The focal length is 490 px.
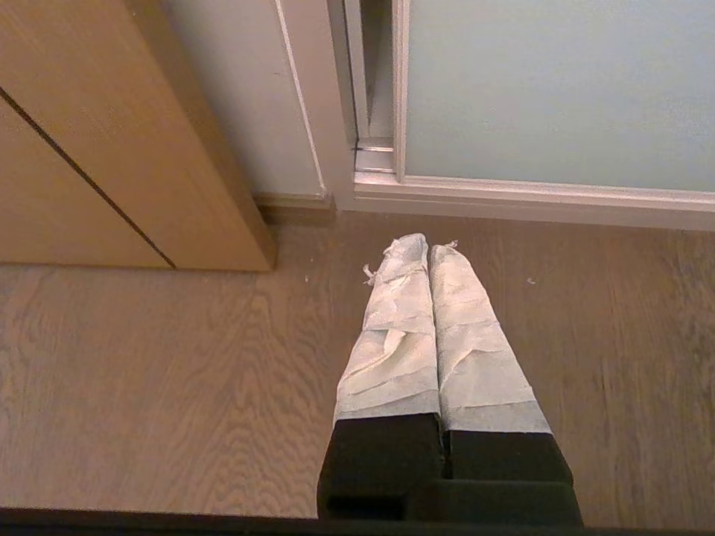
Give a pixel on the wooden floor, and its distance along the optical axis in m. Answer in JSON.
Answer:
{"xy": [123, 372], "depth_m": 0.739}

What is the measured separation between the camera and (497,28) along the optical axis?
19.68 inches

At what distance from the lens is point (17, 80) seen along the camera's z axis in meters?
0.415

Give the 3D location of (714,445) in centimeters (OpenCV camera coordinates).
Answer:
(49.5, 24.6, 63.8)

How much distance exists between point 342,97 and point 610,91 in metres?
0.323

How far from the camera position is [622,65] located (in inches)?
20.55

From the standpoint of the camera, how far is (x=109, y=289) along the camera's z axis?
796 mm

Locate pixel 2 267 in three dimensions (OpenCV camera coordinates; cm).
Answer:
(-59.3, 0.0, 82.4)

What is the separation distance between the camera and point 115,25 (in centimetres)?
35.8

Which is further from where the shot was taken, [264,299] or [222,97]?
[264,299]

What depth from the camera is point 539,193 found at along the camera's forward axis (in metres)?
0.750

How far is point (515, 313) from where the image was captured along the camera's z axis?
2.417 feet

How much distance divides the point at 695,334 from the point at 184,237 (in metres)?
0.765

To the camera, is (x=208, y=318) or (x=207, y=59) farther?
(x=208, y=318)

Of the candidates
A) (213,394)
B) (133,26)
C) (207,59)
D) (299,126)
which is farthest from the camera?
(213,394)

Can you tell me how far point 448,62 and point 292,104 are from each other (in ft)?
0.630

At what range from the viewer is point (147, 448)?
0.693m
